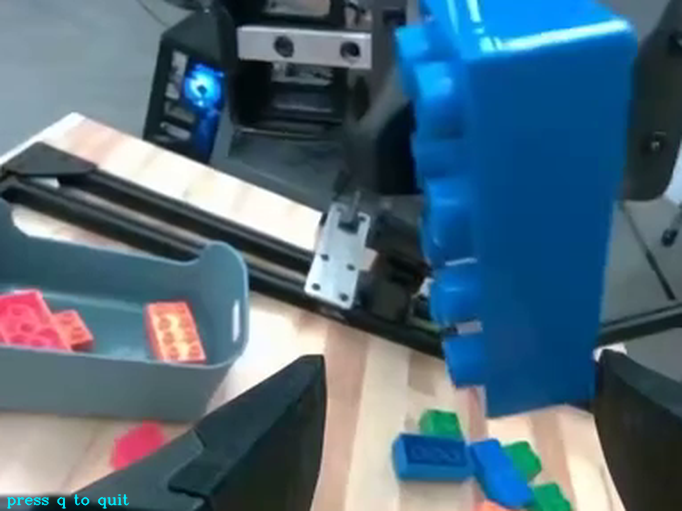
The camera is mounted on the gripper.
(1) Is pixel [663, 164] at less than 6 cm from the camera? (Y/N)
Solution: N
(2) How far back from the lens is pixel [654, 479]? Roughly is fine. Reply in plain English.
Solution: The camera is 8 cm from pixel [654, 479].
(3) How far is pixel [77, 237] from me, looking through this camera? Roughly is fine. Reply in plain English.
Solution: About 56 cm from the camera.
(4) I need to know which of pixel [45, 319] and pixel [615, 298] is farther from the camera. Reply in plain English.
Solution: Probably pixel [615, 298].
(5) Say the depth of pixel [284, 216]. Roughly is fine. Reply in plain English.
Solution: Approximately 70 cm.
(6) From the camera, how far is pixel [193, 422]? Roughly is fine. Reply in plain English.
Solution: Somewhere near 44 cm.
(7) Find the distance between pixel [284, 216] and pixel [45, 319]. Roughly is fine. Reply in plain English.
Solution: Estimated: 32 cm.
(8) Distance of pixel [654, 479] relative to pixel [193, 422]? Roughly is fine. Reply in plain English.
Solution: Best guess: 40 cm.
